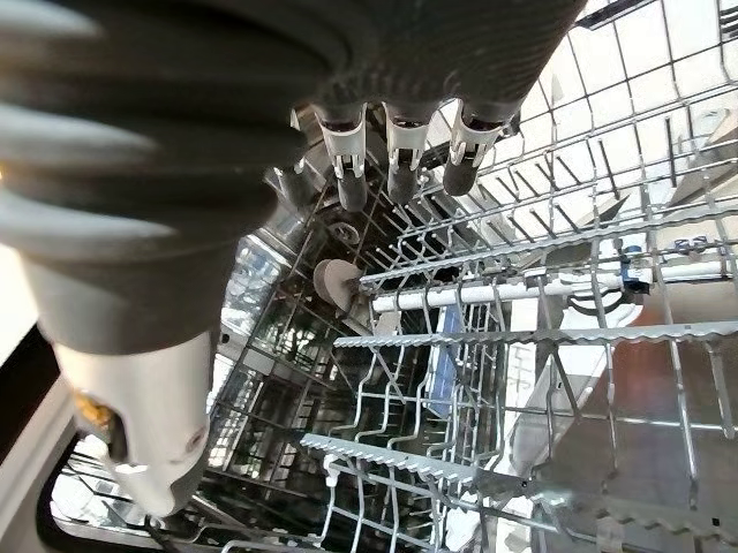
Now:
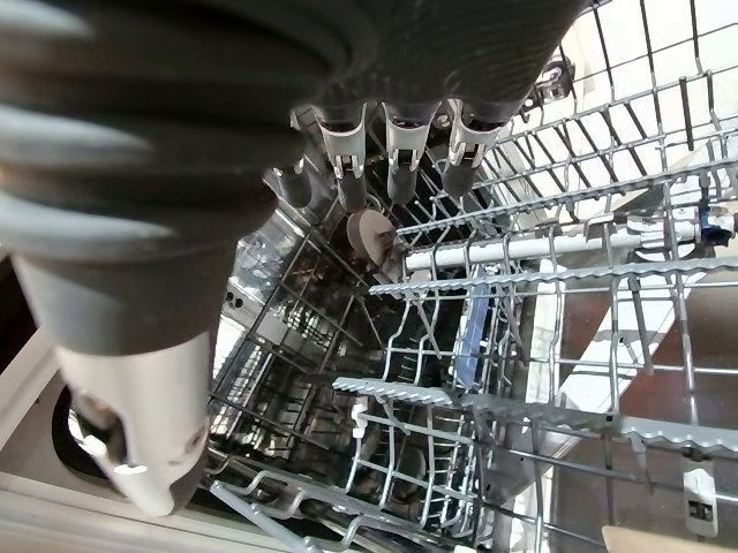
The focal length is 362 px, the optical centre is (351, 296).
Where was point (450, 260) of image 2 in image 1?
[411, 305]
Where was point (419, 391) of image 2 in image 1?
[374, 451]
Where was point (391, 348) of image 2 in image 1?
[361, 393]
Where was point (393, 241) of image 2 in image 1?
[359, 288]
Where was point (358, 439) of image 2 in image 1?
[331, 487]
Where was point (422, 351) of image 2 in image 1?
[388, 397]
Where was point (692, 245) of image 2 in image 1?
[619, 293]
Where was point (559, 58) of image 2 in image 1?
hidden
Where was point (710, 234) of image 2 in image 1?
[631, 285]
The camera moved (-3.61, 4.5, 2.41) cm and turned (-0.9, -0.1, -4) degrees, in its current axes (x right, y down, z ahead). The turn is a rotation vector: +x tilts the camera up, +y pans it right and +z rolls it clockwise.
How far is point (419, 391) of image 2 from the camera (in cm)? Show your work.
In image 1: (374, 451)
Lens distortion: small
Corrected for the turn = (374, 451) rotated by (0.9, 0.1, 4) degrees = (364, 446)
Disparity in x = 364 - 419 = -55 px
Pixels from centre = 364 - 351 = 13 px
Depth = (focal length * move right - pixels from centre * move ahead) / disparity = (362 * (-3.61) - 13 * 2.41) / (-55) = (-1306.82 - 31.33) / (-55) = -1338.15 / (-55) = 24.3 cm
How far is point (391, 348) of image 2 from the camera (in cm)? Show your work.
In image 1: (361, 393)
Lens distortion: small
Corrected for the turn = (361, 393) rotated by (0.9, 0.1, 4) degrees = (355, 387)
Disparity in y = 387 - 348 = 39 px
Pixels from centre = 387 - 296 = 91 px
Depth = (focal length * move down - pixels from centre * move ahead) / disparity = (362 * 4.5 - 91 * 2.41) / 39 = (1629 - 219.31) / 39 = 1409.69 / 39 = 36.1 cm
